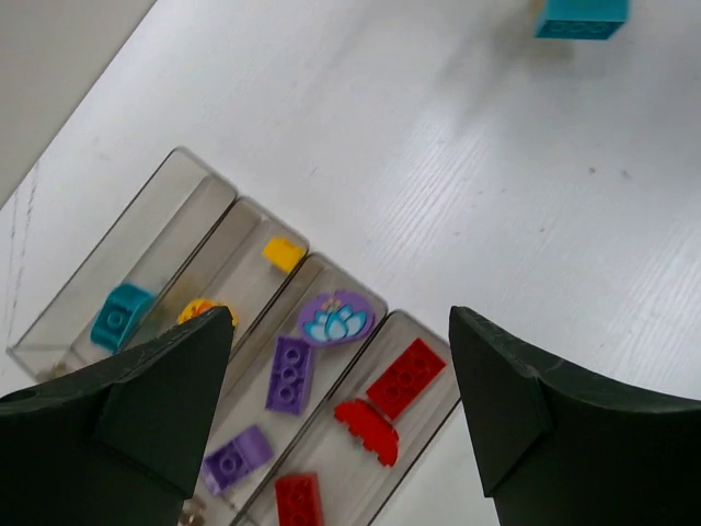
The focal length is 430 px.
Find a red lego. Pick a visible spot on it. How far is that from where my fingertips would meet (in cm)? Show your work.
Where the fingertips would meet: at (336, 315), depth: about 14.9 cm
Red lego: at (417, 366), depth: about 34.8 cm
Ahead = object depth - fingertip depth = 34.8 - 14.9 = 19.9 cm
Right of the fingertips: about 5.8 cm
Down from the fingertips: about 6.3 cm
Straight-line distance = sqrt(ahead^2 + right^2 + down^2) = sqrt(19.9^2 + 5.8^2 + 6.3^2) = 21.7 cm
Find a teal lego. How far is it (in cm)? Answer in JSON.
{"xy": [563, 19], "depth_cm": 34.1}
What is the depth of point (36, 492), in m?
0.063
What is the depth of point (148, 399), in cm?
9.1
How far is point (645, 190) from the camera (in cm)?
36.7
